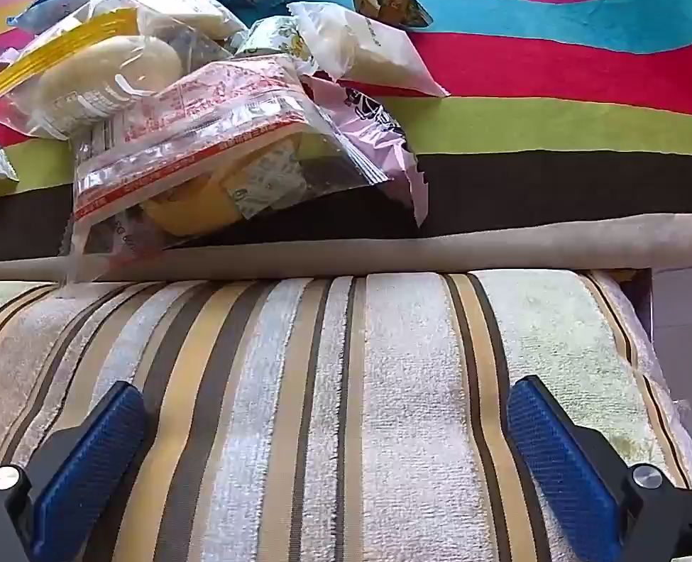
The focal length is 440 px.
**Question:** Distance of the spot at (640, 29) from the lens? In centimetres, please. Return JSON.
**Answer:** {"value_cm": 33.2}

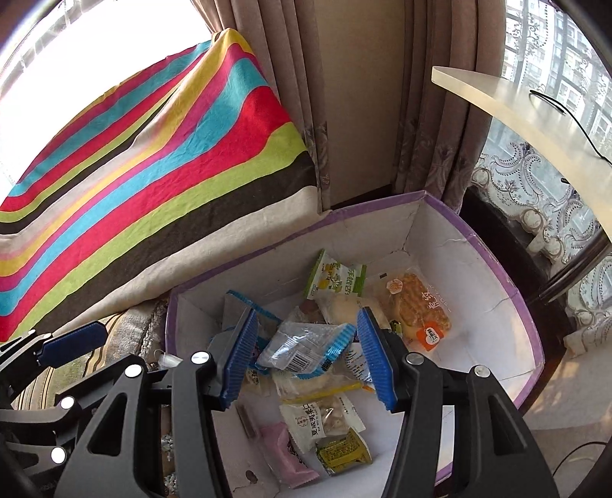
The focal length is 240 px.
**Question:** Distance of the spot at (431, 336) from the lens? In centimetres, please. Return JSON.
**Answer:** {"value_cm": 21.2}

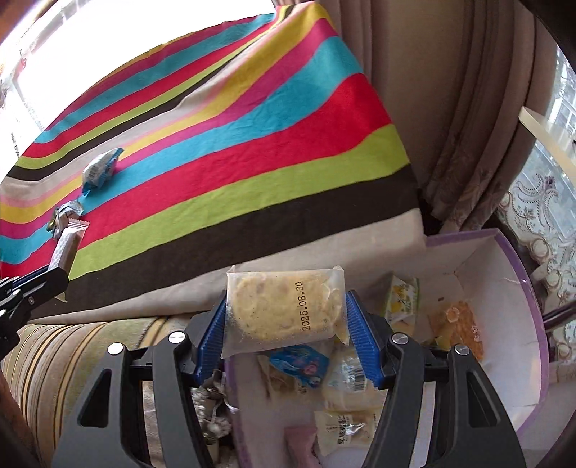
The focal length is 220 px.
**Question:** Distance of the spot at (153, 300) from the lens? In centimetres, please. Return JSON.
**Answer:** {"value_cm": 14.8}

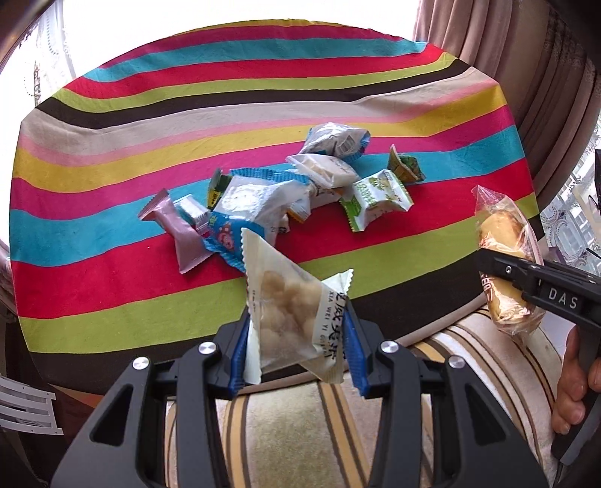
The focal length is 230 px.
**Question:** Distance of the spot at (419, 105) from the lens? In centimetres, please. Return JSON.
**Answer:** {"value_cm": 33.4}

